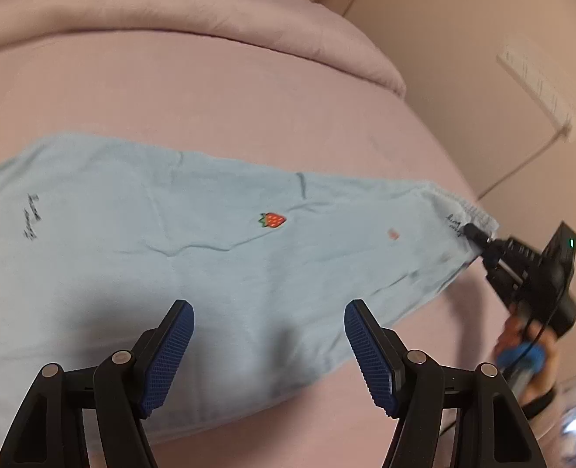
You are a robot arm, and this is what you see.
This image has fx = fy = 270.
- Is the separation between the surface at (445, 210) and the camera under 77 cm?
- yep
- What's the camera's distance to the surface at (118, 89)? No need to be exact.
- roughly 21 cm
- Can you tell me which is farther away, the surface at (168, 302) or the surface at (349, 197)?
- the surface at (349, 197)
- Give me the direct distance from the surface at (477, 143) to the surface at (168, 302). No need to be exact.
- roughly 98 cm
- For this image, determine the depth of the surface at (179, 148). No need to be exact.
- roughly 21 cm
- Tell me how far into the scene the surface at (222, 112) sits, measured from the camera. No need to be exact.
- roughly 26 cm
